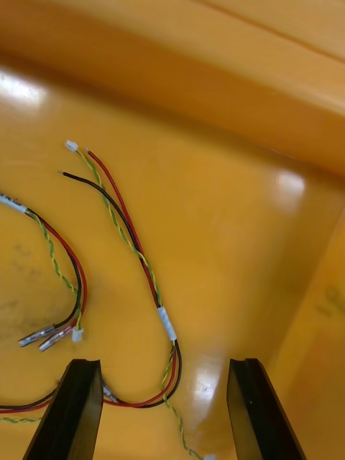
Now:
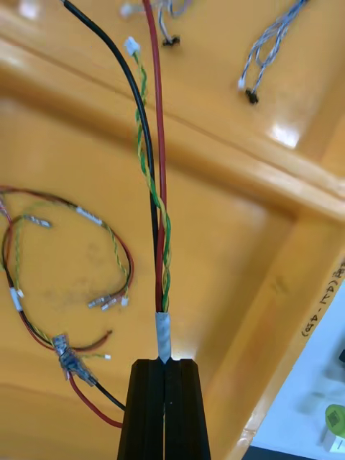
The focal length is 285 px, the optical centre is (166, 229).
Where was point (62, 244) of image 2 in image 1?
out of view
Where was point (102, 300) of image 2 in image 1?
[42, 334]
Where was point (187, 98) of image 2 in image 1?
out of view
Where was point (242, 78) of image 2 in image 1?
out of view
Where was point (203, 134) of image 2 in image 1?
out of view
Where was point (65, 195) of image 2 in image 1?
out of view
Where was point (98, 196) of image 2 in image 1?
[18, 166]
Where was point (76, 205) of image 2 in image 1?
out of view
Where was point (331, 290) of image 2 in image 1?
out of view
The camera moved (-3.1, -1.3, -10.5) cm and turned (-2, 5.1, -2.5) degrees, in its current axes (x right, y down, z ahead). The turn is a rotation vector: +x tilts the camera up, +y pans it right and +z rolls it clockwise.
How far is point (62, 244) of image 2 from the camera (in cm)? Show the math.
Same point in image 1: out of view, so can't triangulate
Estimated depth ~ 25.1 cm
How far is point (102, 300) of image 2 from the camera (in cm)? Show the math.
Same point in image 1: (42, 334)
Lens distortion: small
Without the rotation = (42, 334) rotated by (2, -5.1, 2.5) degrees = (8, 321)
Shift in x = 8 - 102 = -94 px
Pixels from centre = 8 - 166 = -158 px
Depth = (focal length * move right - pixels from centre * move ahead) / shift = (285 * (-3.1) - (-158) * (-10.5)) / (-94) = (-883.5 - 1659) / (-94) = -2542.5 / (-94) = 27.0 cm
